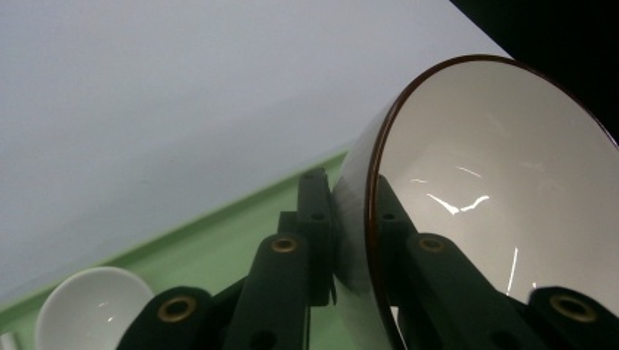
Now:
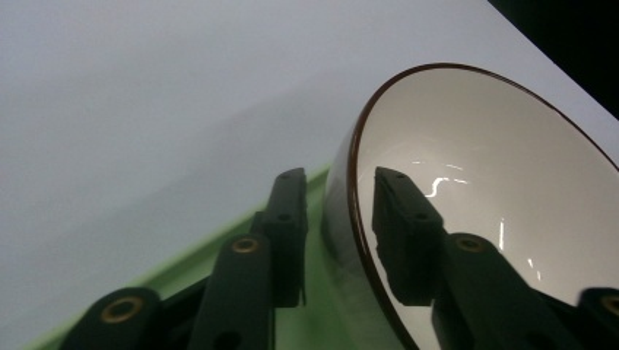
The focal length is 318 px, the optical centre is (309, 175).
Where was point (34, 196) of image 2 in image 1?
[275, 124]
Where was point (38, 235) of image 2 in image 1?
[281, 139]
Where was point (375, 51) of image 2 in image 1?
[422, 70]
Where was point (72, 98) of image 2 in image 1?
[279, 85]
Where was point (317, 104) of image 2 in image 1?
[392, 96]
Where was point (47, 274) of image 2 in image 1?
[288, 155]
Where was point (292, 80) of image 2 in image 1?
[377, 83]
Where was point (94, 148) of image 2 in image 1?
[293, 107]
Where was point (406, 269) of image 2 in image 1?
on the gripper
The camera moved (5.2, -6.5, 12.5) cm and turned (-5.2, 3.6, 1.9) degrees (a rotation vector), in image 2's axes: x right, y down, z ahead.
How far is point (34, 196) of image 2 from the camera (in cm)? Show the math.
In image 1: (275, 124)
Lens distortion: small
Corrected for the turn = (275, 124) rotated by (5.2, -3.6, -1.9) degrees = (252, 95)
Parallax in x = 252 − 34 = 218 px
Pixels from centre = 252 − 309 = -57 px
Depth = (focal length × move right − pixels from centre × move ahead) / parallax = (318 × 5.2 − (-57) × 12.5) / 218 = (1653.6 − (-712.5)) / 218 = 2366.1 / 218 = 10.9 cm
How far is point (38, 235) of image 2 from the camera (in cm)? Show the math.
In image 1: (281, 139)
Lens distortion: small
Corrected for the turn = (281, 139) rotated by (5.2, -3.6, -1.9) degrees = (258, 110)
Parallax in x = 258 − 38 = 220 px
Pixels from centre = 258 − 309 = -51 px
Depth = (focal length × move right − pixels from centre × move ahead) / parallax = (318 × 5.2 − (-51) × 12.5) / 220 = (1653.6 − (-637.5)) / 220 = 2291.1 / 220 = 10.4 cm
